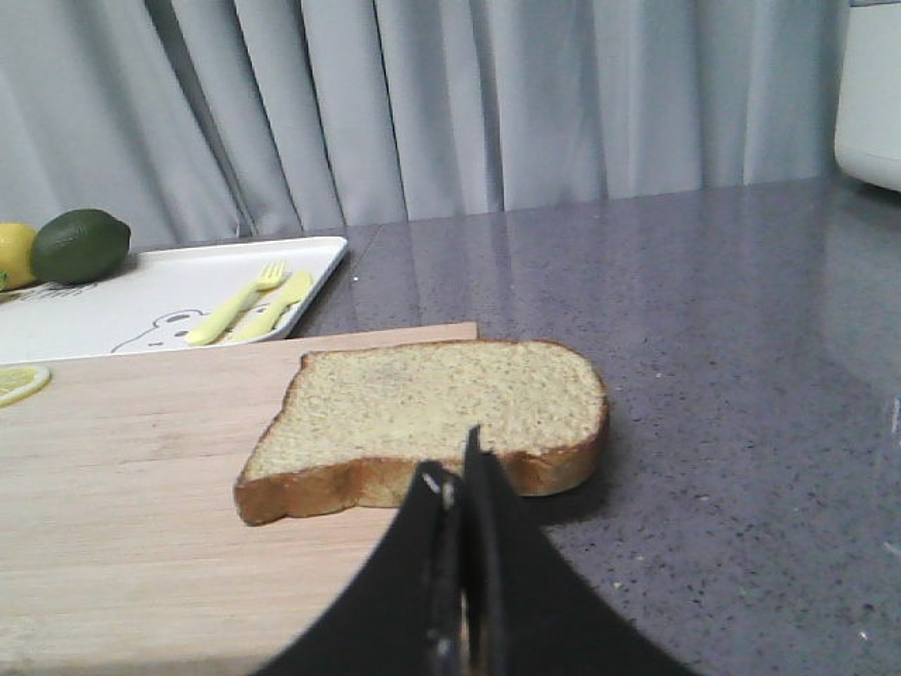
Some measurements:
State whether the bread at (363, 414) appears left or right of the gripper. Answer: left
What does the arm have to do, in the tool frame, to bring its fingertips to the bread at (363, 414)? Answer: 3.9 cm to the left, then 6.8 cm down, then 16.0 cm forward
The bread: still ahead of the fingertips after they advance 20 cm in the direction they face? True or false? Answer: false
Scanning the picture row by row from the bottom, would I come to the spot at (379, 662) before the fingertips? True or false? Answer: true
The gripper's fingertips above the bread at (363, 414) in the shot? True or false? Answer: false
